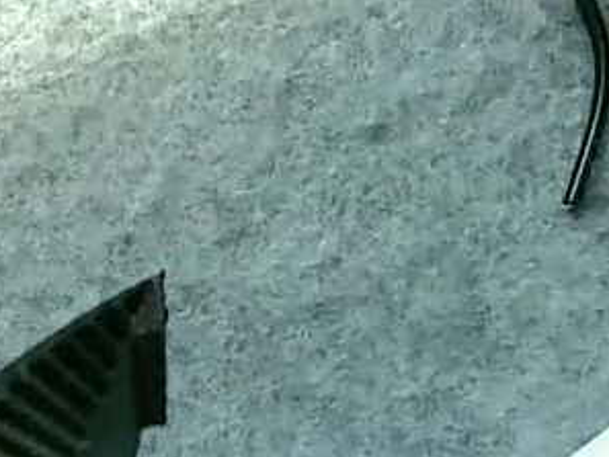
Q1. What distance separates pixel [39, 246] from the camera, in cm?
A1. 21.0 centimetres

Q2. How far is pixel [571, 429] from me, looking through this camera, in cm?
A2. 20.1 centimetres

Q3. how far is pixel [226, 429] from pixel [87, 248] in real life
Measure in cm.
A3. 5.1 centimetres

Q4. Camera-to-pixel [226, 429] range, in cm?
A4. 20.5 centimetres

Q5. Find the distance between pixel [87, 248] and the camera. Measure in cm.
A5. 20.9 centimetres

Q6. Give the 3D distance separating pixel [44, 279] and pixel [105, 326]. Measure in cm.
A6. 9.9 centimetres

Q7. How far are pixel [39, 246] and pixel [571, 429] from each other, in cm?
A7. 12.2 centimetres

